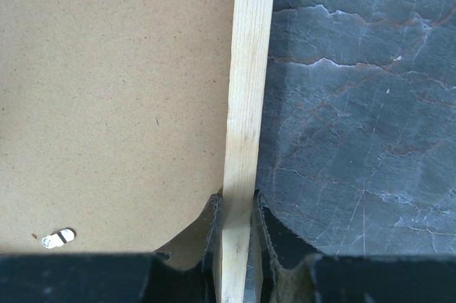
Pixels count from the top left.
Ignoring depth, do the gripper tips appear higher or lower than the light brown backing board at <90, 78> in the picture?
lower

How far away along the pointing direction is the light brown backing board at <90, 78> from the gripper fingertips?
~3.4 centimetres

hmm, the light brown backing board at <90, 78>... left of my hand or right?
left

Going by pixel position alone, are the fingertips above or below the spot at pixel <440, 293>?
above

